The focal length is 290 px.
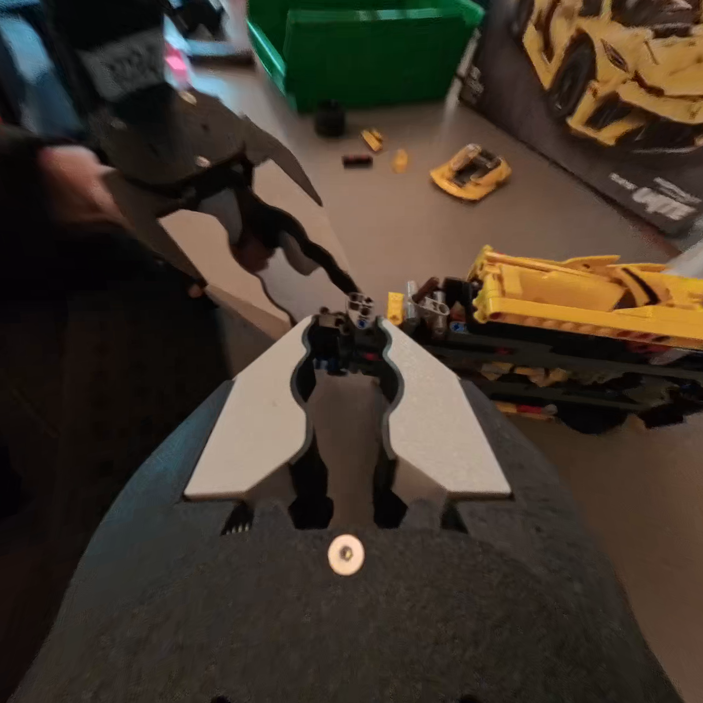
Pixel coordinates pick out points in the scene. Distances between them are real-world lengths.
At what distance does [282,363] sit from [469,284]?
4.24 inches

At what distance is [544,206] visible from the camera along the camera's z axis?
0.37 metres

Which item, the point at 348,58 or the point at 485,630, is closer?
the point at 485,630

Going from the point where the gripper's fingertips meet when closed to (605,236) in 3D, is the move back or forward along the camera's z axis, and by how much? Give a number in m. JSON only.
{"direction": "forward", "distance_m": 0.199}

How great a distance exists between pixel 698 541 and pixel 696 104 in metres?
0.41

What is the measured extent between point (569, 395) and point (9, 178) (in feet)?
1.28

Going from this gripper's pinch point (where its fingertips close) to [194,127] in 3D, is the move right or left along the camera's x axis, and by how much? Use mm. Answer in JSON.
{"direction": "left", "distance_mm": 84}

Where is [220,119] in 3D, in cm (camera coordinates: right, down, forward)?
(-7.3, -13.0, 16.5)

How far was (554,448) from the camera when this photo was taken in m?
0.22

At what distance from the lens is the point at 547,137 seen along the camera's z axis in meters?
0.41

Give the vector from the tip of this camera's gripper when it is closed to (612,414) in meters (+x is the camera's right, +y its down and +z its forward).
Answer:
(0.187, 0.060, 0.058)

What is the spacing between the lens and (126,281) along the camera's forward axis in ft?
0.78

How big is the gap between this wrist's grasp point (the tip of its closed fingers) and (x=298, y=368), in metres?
0.06

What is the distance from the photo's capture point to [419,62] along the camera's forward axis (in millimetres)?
431

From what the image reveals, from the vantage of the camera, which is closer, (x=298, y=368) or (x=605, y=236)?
(x=298, y=368)

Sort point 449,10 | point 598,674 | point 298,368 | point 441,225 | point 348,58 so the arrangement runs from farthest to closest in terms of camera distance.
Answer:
point 449,10 → point 348,58 → point 441,225 → point 298,368 → point 598,674

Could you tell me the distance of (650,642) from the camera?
171 mm

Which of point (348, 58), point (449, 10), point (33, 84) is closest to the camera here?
point (348, 58)

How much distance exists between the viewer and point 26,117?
71.5cm

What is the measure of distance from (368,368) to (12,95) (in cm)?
114.2

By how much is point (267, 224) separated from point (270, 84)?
1.527 ft

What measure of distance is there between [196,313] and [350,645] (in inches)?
9.39

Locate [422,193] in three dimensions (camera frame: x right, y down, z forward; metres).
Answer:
(0.088, -0.196, 0.365)

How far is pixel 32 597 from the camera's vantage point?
22.0cm

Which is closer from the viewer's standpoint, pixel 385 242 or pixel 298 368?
pixel 298 368

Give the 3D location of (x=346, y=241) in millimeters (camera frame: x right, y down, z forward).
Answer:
(-6, -117, 312)

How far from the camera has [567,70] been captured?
36.7cm
